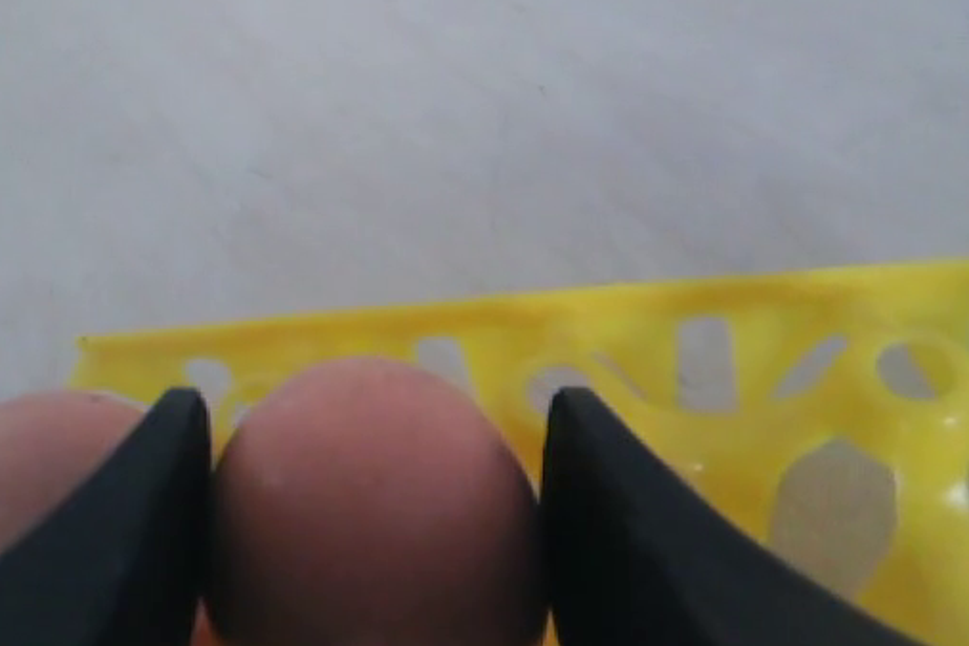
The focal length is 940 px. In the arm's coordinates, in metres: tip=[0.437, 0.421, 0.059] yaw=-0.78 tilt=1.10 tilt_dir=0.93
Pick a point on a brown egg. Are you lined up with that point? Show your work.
Brown egg: at (371, 532)
Spot straight below the gripper: (380, 454)
Error right in the image ~ 0.003 m
Error up in the image ~ -0.018 m
Image right, in the arm's axes = (cos(yaw), sin(yaw)) = (cos(-0.78), sin(-0.78)) = (0.711, -0.703)
Image up, in the arm's axes = (-sin(yaw), cos(yaw)) = (0.703, 0.711)
Move = error right * image right + error up * image up = 0.003 * (0.711, -0.703) + (-0.018) * (0.703, 0.711) = (-0.011, -0.015) m
Goal = tip + move = (0.437, 0.421) + (-0.011, -0.015) = (0.426, 0.406) m
Length of the move = sqrt((-0.011)**2 + (-0.015)**2) = 0.019 m
Lined up (within 0.02 m)? 0.019 < 0.02, so yes
